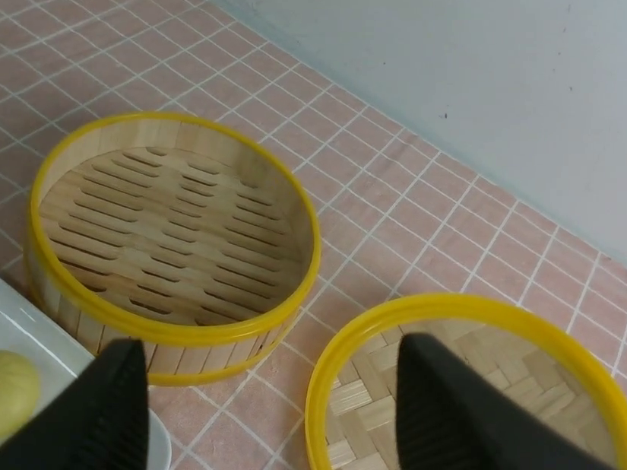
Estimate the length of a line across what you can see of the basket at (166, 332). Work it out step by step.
Real size: about 21.9 cm
Edge pixels: (36, 174), (299, 313)
Apparent size = sqrt((299 - 36)^2 + (313 - 174)^2) = 297 px
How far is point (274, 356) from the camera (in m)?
0.533
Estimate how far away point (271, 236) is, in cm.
57.8
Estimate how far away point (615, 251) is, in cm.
71.7
